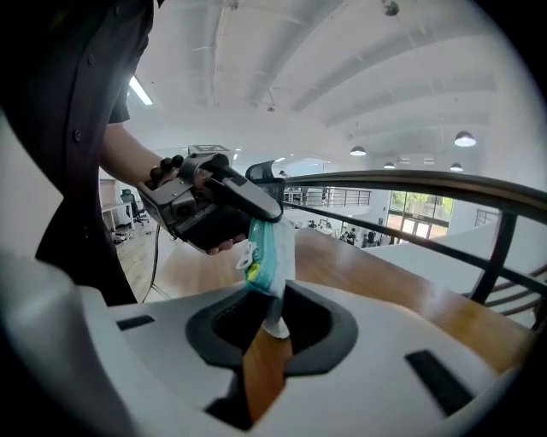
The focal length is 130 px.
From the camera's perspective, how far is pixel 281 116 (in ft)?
12.377

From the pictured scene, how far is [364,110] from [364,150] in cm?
133.6

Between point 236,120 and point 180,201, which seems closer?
point 180,201

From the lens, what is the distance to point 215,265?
0.315 m

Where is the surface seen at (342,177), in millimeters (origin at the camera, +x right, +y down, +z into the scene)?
(337, -185, 569)

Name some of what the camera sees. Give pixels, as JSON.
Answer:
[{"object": "pouch", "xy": [275, 252]}]

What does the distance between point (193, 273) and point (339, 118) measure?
5647 mm

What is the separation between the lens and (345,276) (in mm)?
267

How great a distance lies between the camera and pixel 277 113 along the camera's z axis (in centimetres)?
368.9

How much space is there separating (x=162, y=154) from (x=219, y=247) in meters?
5.112

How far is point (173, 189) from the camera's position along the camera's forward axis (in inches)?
5.06

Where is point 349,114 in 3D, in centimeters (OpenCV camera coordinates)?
(260.6, -343.4, 330.1)

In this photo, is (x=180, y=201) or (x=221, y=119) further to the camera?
(x=221, y=119)

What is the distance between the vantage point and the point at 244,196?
14.7cm

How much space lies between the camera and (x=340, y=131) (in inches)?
177.25

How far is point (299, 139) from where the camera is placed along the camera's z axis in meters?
4.359

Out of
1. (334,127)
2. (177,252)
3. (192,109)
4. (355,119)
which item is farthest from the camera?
(334,127)

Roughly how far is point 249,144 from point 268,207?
4629mm
